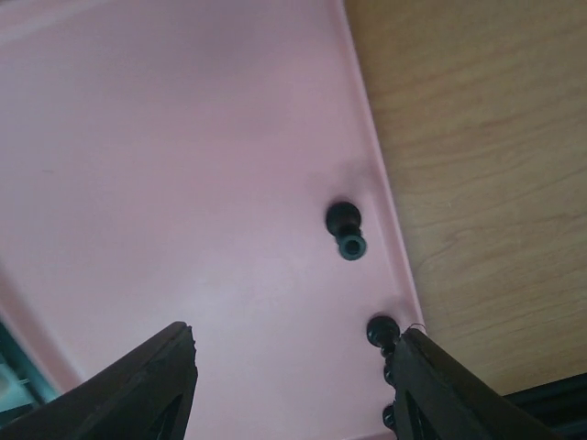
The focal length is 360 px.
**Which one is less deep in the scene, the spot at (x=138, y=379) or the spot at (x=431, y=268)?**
Looks like the spot at (x=138, y=379).

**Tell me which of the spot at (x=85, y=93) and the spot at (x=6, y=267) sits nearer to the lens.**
The nearer one is the spot at (x=85, y=93).

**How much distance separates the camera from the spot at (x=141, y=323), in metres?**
Close to 0.213 meters.

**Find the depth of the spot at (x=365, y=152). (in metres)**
About 0.179 meters from the camera.

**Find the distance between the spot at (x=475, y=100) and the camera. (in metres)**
0.172 meters from the camera.

